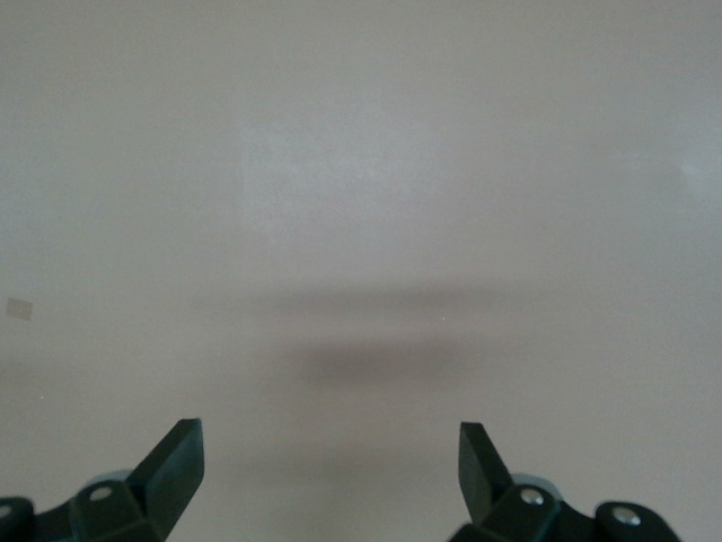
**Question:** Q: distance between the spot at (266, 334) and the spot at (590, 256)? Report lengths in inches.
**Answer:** About 17 inches.

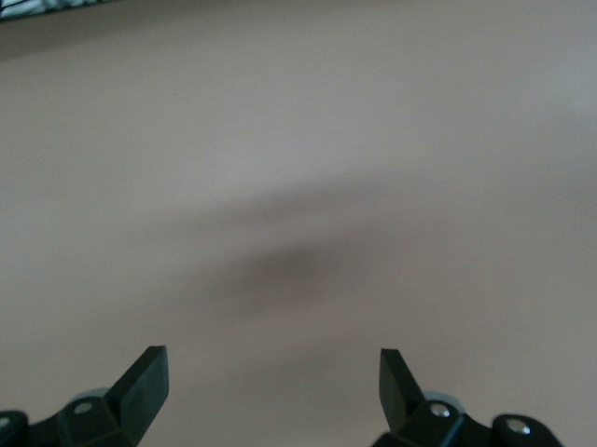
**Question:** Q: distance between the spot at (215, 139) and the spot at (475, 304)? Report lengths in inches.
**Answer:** About 16 inches.

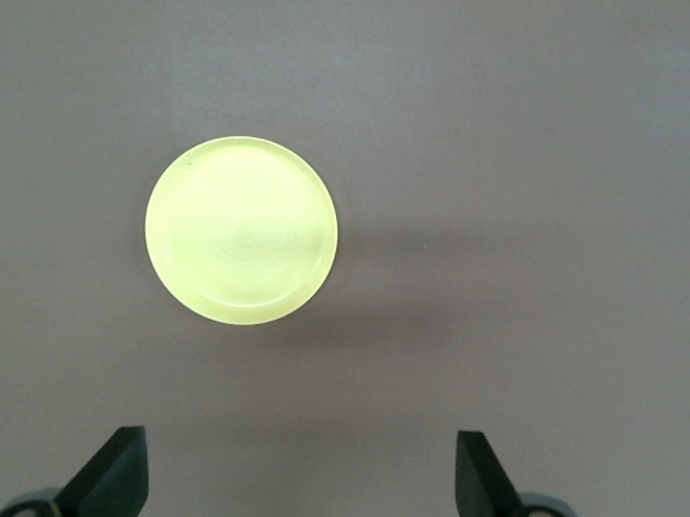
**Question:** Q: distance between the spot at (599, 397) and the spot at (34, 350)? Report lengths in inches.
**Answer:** About 24 inches.

